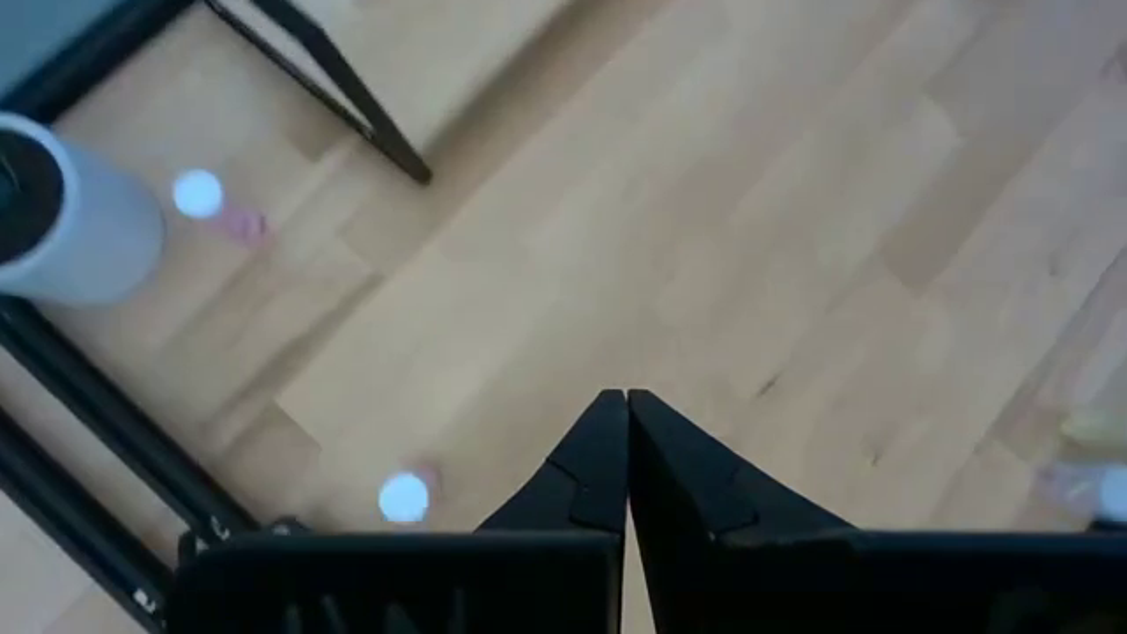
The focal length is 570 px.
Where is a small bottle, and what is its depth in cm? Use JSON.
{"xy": [198, 187], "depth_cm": 32.5}
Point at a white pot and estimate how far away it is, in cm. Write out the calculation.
Pixel: (92, 258)
Edges: (81, 150), (81, 303)
Size in the image = 303 - 150 = 153 px
Physical size ≈ 9.6 cm
Depth = focal length × physical size / size in the image = 570 × 9.6 / 153 = 35.8 cm
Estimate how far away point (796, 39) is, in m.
0.429
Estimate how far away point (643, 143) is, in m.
0.410
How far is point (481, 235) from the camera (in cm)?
39.5
